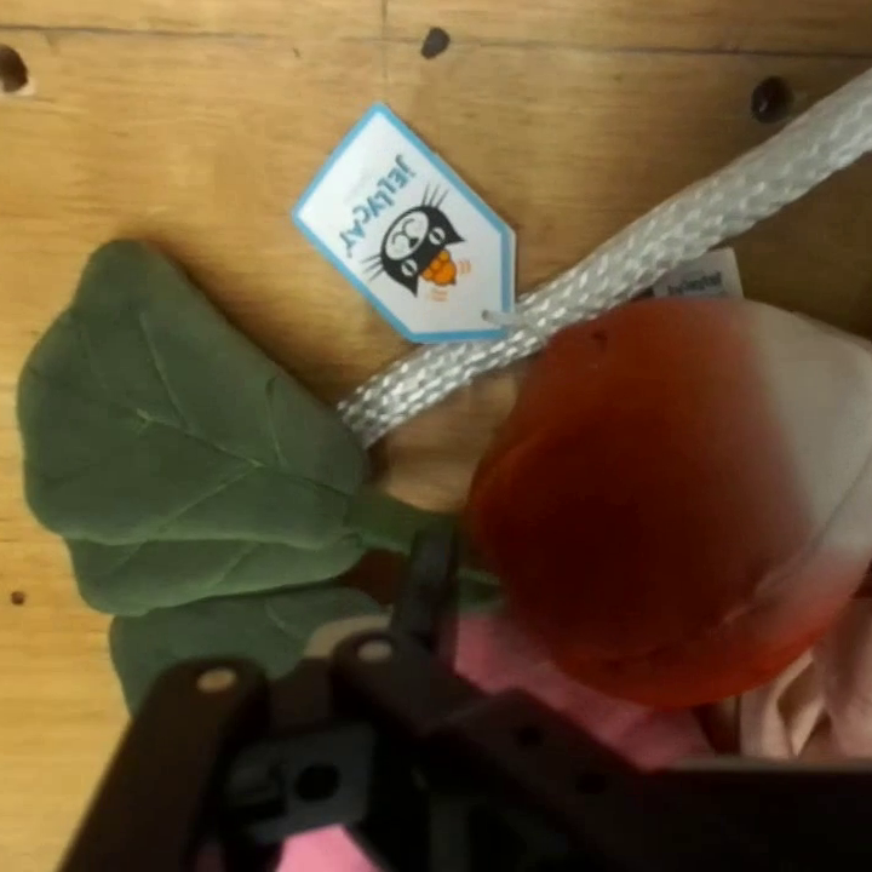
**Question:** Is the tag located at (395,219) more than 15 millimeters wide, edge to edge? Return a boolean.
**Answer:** true

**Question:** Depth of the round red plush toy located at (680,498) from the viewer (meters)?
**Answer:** approximately 0.143 meters

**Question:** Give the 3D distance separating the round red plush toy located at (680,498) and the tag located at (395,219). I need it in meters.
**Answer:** approximately 0.092 meters

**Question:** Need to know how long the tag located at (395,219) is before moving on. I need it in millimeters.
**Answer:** approximately 52 millimeters

